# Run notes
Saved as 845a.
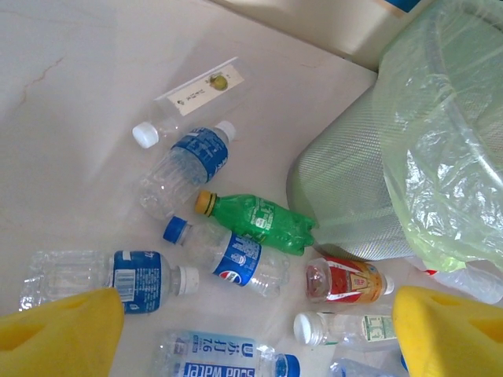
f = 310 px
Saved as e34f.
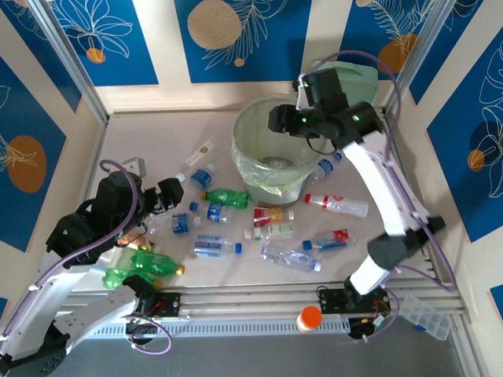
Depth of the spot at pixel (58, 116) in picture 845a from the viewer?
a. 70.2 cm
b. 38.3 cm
b.
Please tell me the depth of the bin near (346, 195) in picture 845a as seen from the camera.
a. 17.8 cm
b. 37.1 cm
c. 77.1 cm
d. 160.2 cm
b.
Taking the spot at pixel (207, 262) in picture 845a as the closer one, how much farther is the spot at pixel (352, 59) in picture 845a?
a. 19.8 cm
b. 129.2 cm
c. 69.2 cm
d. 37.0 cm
d.
